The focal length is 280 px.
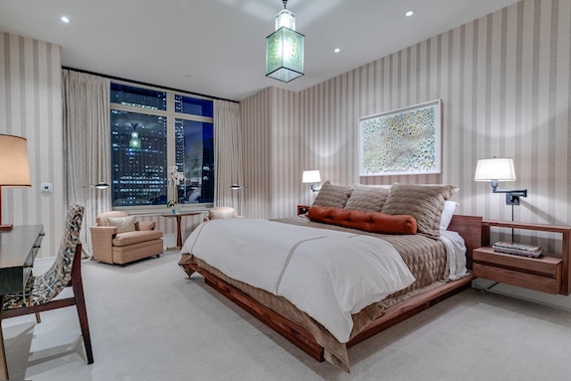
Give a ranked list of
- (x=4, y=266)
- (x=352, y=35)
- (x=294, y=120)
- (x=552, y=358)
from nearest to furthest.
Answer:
(x=4, y=266) < (x=552, y=358) < (x=352, y=35) < (x=294, y=120)

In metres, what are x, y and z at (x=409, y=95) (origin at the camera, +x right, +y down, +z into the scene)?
(1.70, -1.31, 3.82)

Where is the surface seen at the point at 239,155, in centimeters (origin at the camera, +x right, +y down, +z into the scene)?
(-105, -79, 626)

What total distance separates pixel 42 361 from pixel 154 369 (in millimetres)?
783

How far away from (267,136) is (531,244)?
4.19m

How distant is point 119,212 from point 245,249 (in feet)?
10.7

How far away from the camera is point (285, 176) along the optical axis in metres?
5.54

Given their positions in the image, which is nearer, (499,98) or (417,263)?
(417,263)

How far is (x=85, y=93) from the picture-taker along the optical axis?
454 cm

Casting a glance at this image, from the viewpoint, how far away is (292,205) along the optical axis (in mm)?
5640

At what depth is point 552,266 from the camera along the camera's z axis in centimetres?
238

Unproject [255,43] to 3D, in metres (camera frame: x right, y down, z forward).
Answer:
(-0.41, -1.99, 3.73)

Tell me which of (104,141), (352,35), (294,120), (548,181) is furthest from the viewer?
(294,120)

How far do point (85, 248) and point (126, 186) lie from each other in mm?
1249

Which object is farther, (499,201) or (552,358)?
(499,201)

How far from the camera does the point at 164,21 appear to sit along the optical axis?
3201 mm

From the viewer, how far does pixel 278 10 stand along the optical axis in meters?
3.03

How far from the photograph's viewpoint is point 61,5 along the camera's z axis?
292cm

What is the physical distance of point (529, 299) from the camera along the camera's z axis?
9.29ft

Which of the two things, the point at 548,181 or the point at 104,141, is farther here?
the point at 104,141

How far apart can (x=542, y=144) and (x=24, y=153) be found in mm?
4576

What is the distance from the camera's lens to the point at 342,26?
333 centimetres

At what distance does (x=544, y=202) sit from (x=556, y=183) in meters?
0.21
